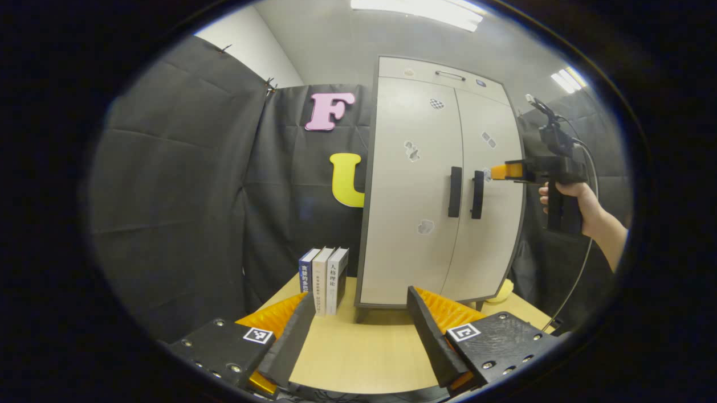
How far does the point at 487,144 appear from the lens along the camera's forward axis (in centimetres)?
32.5

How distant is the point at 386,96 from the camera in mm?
367

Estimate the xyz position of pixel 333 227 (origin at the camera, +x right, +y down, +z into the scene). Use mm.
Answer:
(-118, 140, 853)

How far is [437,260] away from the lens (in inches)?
14.59

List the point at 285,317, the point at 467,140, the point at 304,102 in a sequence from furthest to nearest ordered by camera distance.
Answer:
the point at 304,102
the point at 467,140
the point at 285,317

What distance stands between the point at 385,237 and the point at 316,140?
698mm

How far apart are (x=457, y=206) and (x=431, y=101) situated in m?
0.293

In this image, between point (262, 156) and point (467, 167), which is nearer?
point (467, 167)

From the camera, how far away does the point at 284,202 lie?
852 millimetres

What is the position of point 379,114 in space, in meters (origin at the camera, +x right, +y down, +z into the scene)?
(0.049, -0.228, 0.371)

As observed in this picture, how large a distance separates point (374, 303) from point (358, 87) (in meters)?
1.109

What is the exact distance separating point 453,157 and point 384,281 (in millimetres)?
351

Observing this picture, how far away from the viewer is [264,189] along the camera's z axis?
84.5 cm

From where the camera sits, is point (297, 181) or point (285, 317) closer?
point (285, 317)

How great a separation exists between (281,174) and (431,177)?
0.733m

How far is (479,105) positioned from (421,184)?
0.289 metres

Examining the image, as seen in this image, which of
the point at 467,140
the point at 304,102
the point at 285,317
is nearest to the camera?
the point at 285,317

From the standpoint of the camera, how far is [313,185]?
854 millimetres

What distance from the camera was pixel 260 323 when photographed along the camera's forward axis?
71mm

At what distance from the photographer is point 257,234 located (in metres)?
0.847

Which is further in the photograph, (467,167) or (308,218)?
(308,218)

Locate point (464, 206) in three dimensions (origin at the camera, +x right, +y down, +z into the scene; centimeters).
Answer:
(23.3, 1.3, 35.1)

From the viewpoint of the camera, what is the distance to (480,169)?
0.336 meters
